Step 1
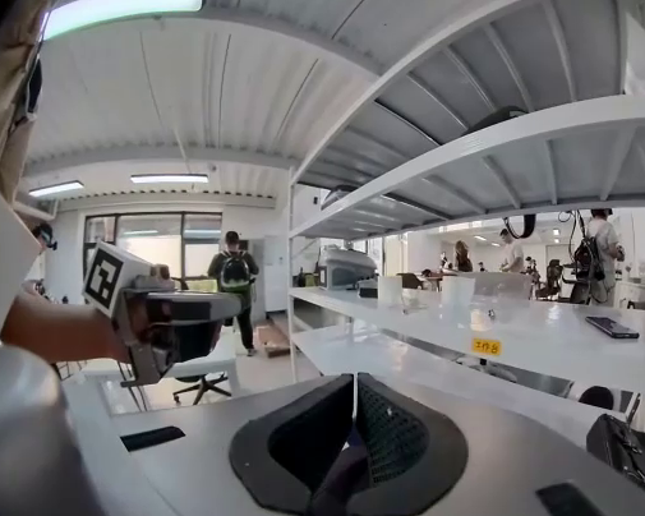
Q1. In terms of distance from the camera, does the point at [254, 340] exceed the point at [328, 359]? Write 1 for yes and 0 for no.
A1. 1

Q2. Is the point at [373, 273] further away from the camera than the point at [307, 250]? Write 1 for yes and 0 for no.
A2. 0

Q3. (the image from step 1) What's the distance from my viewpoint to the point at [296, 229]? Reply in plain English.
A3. I'd say 4.4 ft.

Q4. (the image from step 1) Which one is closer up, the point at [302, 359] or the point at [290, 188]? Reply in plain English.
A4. The point at [290, 188] is closer to the camera.

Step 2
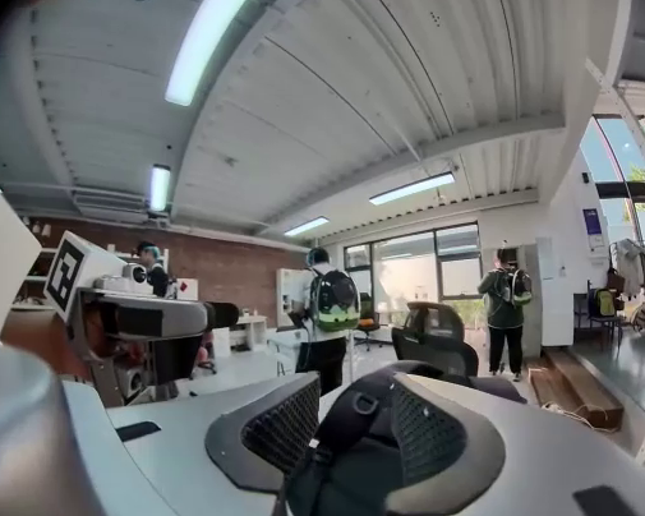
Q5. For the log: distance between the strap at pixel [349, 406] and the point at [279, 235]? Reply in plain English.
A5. Just about 16.8 ft.

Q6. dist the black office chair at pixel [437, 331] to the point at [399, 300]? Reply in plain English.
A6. My estimate is 12.6 ft.

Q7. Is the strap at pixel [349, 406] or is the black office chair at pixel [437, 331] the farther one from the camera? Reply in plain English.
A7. I think the black office chair.

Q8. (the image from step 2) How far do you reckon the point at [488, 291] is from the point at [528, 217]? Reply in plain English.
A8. Just about 6.4 ft.

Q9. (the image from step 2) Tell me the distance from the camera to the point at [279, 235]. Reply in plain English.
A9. Around 16.9 ft.

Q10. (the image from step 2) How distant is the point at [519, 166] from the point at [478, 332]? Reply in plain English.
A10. Looks like 9.6 ft.

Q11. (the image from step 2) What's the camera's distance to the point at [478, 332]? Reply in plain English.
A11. Roughly 8.8 ft from the viewpoint.

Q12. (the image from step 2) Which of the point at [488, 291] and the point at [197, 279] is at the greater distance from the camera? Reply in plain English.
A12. The point at [197, 279] is more distant.

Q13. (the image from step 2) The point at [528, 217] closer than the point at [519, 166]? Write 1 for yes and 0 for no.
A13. 0

